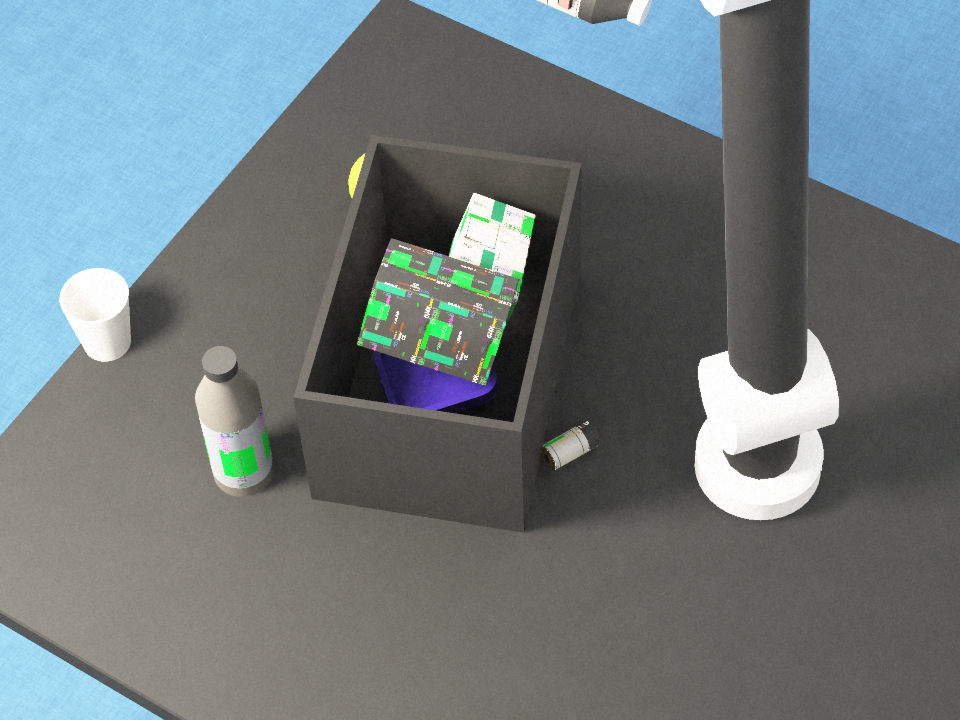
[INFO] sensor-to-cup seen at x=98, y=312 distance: 2.17m
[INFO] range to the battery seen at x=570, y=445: 2.06m
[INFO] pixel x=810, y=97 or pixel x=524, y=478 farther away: pixel x=810, y=97
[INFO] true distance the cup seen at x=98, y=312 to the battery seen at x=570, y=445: 0.48m
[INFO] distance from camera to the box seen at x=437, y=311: 1.94m
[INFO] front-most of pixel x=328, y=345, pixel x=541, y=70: pixel x=328, y=345
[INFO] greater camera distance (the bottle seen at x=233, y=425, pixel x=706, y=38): pixel x=706, y=38
